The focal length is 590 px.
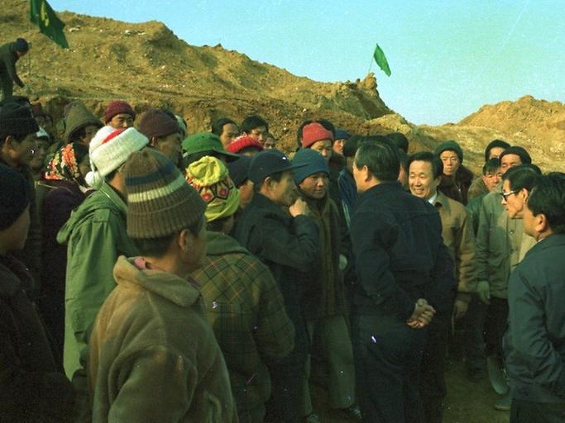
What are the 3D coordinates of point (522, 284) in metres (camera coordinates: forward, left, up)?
(2.88, -1.18, -0.36)

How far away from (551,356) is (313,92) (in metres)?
22.2

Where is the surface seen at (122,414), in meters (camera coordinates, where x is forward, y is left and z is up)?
(1.67, 0.46, -0.58)

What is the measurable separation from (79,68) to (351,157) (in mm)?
17452

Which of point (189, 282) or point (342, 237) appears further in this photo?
point (342, 237)

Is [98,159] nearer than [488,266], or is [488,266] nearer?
[98,159]

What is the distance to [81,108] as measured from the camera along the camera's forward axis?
17.7 feet

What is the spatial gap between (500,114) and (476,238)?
31.8 m

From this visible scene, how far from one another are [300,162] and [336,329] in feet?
4.40

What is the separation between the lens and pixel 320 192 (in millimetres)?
4370

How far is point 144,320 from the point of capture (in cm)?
174

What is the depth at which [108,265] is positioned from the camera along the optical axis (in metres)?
2.77

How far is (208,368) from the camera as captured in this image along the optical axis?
1.86 metres

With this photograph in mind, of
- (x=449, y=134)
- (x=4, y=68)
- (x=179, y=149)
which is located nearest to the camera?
(x=179, y=149)

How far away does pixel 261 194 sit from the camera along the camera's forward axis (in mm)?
3577

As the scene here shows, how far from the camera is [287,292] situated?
3562 millimetres

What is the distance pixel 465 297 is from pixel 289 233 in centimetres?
241

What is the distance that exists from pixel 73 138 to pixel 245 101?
12160 millimetres

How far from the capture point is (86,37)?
23320 millimetres

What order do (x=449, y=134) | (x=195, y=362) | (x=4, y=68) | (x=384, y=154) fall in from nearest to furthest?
(x=195, y=362) → (x=384, y=154) → (x=4, y=68) → (x=449, y=134)

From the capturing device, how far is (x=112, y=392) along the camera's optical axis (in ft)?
5.83

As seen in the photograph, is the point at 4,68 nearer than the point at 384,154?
No

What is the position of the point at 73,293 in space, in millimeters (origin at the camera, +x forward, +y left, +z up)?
(2737, 973, -383)
